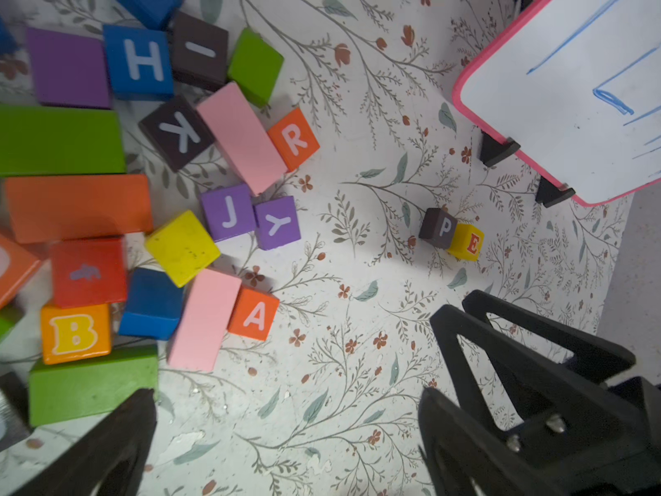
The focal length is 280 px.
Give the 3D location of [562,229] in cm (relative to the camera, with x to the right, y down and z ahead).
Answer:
(33.5, -2.6, 45.8)

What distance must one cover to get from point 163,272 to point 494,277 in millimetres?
373

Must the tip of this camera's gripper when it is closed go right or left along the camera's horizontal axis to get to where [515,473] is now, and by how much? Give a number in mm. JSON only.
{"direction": "right", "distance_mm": 51}

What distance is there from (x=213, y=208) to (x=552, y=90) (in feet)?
0.960

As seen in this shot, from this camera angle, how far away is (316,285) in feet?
0.755

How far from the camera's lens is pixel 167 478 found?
0.179 meters

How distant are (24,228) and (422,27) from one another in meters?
0.319

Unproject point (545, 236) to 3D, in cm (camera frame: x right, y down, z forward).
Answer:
(29.7, -1.6, 43.4)

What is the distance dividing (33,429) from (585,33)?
1.364 feet

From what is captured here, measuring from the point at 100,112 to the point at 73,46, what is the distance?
0.028m

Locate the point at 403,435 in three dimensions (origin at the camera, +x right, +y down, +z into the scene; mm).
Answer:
(78, 194, 321)

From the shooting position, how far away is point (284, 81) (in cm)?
19.3

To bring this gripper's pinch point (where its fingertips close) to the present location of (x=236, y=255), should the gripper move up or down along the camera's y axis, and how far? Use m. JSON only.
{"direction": "up", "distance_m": 0.045}

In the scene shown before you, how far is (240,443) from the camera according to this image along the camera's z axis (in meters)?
0.208

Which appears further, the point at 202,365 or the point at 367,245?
the point at 367,245

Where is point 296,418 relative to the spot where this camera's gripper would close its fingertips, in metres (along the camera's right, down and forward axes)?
(-0.018, 0.086, 0.141)

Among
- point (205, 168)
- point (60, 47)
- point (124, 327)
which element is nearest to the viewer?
point (60, 47)

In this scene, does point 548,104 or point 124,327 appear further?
point 548,104

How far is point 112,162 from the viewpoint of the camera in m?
0.129

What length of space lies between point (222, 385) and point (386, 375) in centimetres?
16.9

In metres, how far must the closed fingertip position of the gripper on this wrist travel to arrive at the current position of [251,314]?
0.100

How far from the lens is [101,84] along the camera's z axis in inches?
4.83

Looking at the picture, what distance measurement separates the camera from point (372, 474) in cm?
30.2

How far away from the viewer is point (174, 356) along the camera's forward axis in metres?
0.159

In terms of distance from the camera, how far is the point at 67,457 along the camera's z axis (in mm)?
57

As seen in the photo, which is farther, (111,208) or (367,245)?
(367,245)

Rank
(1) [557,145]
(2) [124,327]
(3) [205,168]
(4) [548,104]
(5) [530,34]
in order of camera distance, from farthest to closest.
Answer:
(1) [557,145], (4) [548,104], (5) [530,34], (3) [205,168], (2) [124,327]
